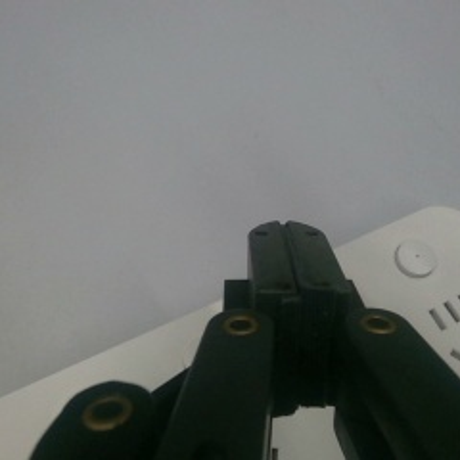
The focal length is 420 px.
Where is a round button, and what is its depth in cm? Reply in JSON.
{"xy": [414, 259], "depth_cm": 14.8}
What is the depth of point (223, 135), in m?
0.214
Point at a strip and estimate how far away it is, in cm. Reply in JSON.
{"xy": [455, 317], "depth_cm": 14.0}
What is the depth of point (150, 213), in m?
0.194
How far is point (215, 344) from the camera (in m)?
0.067
